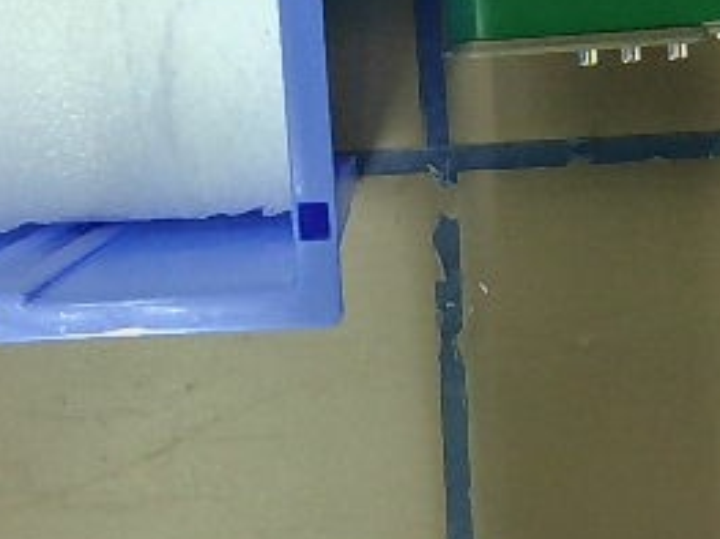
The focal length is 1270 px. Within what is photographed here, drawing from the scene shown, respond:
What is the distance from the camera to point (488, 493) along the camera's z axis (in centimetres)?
49.6

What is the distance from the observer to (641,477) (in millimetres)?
493

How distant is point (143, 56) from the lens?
0.429 meters

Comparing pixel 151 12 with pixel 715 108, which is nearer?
pixel 151 12

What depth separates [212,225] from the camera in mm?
433

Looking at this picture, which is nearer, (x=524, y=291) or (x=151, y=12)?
(x=151, y=12)

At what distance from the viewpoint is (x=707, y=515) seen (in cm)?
49.5

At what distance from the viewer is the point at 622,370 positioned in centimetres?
48.5

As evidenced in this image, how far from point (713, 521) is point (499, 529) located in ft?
0.273

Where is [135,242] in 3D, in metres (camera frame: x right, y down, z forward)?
(-0.074, -0.009, 0.419)

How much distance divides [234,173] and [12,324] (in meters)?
0.114

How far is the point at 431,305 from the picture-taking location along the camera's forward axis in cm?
48.3

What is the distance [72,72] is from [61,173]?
3.5 centimetres

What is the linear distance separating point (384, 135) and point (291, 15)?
5.55 inches

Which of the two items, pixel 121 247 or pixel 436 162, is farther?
pixel 436 162

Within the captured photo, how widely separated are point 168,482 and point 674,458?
0.197 metres

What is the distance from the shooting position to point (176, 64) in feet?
1.409

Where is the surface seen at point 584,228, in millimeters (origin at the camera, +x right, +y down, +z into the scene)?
(85, -16, 476)

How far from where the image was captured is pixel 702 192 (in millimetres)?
471

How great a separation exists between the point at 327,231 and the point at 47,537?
232 mm

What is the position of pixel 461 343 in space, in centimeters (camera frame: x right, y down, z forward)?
(3.9, 2.8, 48.5)
